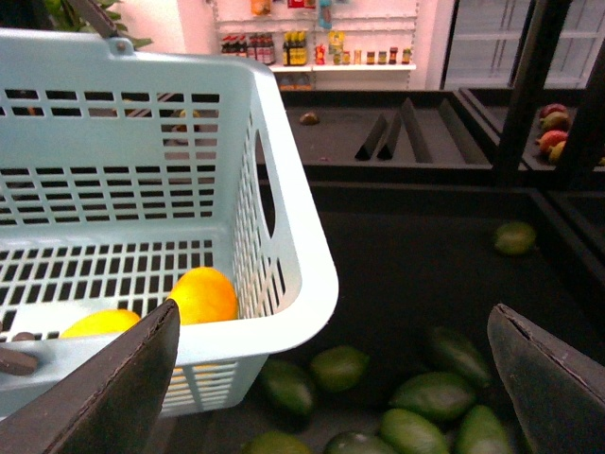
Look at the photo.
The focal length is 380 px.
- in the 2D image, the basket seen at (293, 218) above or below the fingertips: Above
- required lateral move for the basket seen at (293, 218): Left
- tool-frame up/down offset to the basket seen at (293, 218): Down 3cm
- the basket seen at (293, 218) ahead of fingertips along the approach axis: 11cm
